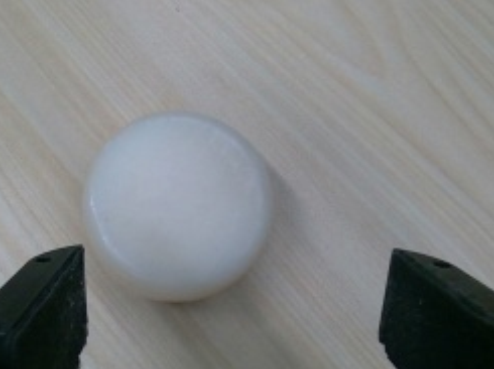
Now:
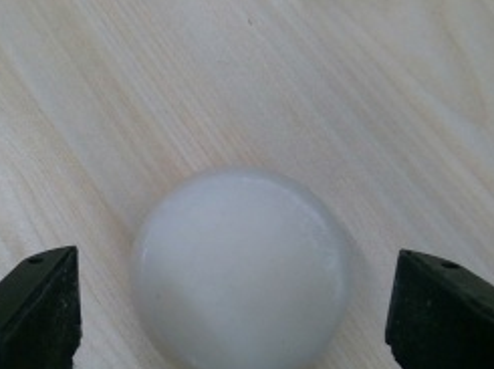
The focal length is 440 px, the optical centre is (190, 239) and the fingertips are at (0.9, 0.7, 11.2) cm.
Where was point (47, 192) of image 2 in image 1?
[12, 163]
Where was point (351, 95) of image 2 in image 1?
[269, 62]
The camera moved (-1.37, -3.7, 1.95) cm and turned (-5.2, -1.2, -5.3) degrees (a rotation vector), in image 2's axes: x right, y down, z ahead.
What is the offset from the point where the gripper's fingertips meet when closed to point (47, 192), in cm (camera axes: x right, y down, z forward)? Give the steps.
Match in image 1: (12, 163)
Lens distortion: small
Corrected for the turn = (12, 163) rotated by (5.2, 1.2, 5.3) degrees = (29, 106)
Disparity in y = 106 − 192 = -86 px
Pixels from centre = 106 − 239 = -133 px
Depth = (focal length × move down − pixels from centre × move ahead) ÷ disparity = (440 × (-3.7) − (-133) × 1.95) ÷ (-86) = (-1628 − (-259.35)) ÷ (-86) = -1368.65 ÷ (-86) = 15.9 cm
Right of the camera = (x − centre x) × depth ÷ focal length = (47 − 190) × 15.9 ÷ 440 = -5.2 cm
Down from the camera = (y − centre y) × depth ÷ focal length = (192 − 239) × 15.9 ÷ 440 = -1.7 cm
Offset = (right, down, depth) − fingertips = (-5.2, -1.7, 15.9) − (0.9, 0.7, 11.2) = (-6.1, -2.4, 4.7) cm
Between the fingers? no
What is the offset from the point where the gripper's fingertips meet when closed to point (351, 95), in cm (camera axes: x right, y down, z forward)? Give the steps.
Match in image 1: (269, 62)
Lens distortion: small
Corrected for the turn = (269, 62) rotated by (5.2, 1.2, 5.3) degrees = (301, 22)
Disparity in y = 22 − 95 = -73 px
Pixels from centre = 22 − 239 = -217 px
Depth = (focal length × move down − pixels from centre × move ahead) ÷ disparity = (440 × (-3.7) − (-217) × 1.95) ÷ (-73) = (-1628 − (-423.15)) ÷ (-73) = -1204.85 ÷ (-73) = 16.5 cm
Right of the camera = (x − centre x) × depth ÷ focal length = (351 − 190) × 16.5 ÷ 440 = 6.0 cm
Down from the camera = (y − centre y) × depth ÷ focal length = (95 − 239) × 16.5 ÷ 440 = -5.4 cm
Offset = (right, down, depth) − fingertips = (6.0, -5.4, 16.5) − (0.9, 0.7, 11.2) = (5.1, -6.1, 5.3) cm
Between the fingers? no
